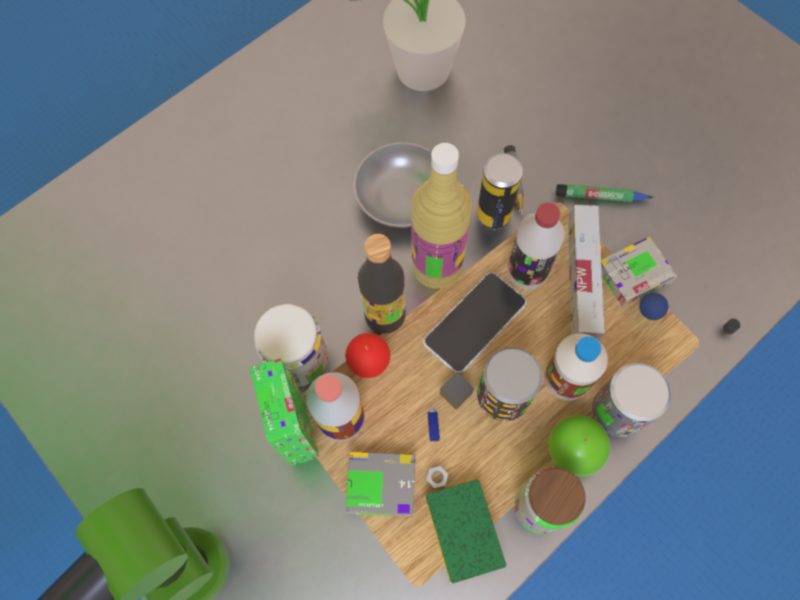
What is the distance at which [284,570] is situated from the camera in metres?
0.942

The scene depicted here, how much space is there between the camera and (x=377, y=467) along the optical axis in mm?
959

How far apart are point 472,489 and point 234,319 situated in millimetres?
418

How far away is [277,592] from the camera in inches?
36.71

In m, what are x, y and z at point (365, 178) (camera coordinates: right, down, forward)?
(-0.053, -0.187, 1.129)

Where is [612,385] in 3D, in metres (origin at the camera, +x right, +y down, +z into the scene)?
(0.264, 0.106, 0.912)

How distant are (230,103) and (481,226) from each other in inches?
18.30

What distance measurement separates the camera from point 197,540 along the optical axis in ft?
3.031

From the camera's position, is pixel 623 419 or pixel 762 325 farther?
pixel 762 325

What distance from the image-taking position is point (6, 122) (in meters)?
2.060

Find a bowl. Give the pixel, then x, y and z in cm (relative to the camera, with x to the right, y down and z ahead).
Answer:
[392,182], at (-1.2, -18.3, 114.3)

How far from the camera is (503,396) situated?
35.71 inches

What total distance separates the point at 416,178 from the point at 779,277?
0.559 meters

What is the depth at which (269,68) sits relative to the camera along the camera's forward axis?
4.041 ft

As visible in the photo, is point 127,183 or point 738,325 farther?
point 127,183

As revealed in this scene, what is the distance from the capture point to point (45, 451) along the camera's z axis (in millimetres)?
1004

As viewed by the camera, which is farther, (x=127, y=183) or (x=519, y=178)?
(x=127, y=183)

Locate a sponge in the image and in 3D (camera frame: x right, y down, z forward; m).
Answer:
[465, 531], at (0.083, 0.292, 0.923)

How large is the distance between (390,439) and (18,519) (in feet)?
3.692
